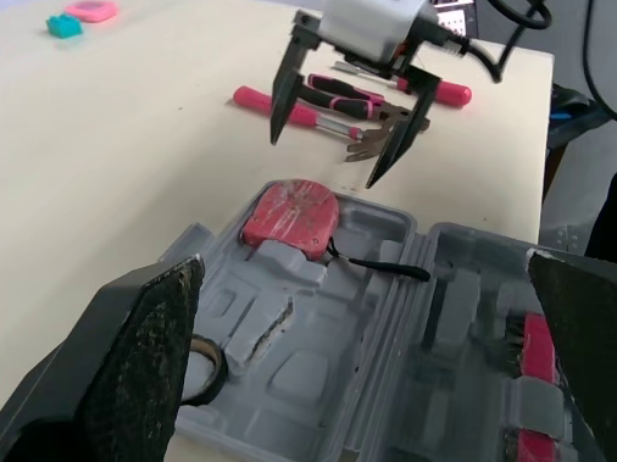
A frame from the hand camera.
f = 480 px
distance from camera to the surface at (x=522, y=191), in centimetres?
approximately 38.9 cm
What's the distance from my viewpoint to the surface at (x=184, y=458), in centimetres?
approximately 21.6 cm
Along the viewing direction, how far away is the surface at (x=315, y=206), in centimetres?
approximately 33.6 cm
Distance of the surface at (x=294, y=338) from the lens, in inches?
approximately 10.2 in
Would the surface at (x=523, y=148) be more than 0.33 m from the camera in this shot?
yes
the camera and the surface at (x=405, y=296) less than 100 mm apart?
no
